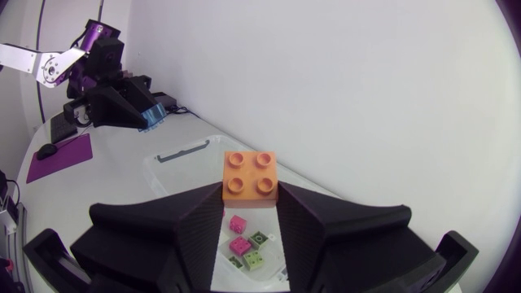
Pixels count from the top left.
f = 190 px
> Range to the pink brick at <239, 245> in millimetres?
320 mm
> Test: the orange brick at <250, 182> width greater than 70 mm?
no
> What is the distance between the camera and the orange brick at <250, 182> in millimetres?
102 mm
